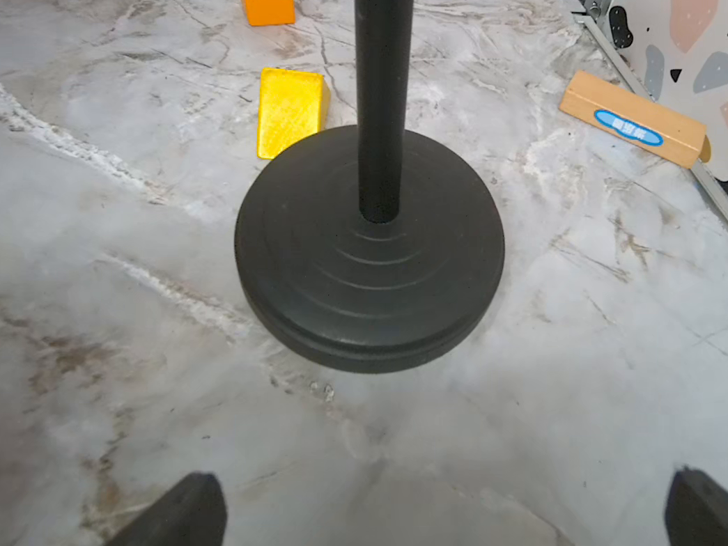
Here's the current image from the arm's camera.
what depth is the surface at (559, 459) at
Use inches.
6.4in
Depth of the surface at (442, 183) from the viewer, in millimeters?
206mm
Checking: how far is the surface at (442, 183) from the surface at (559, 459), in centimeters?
11.4cm
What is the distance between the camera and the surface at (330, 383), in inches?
7.1in
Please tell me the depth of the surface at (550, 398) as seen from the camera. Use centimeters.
17.4cm
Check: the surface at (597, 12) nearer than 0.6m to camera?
yes
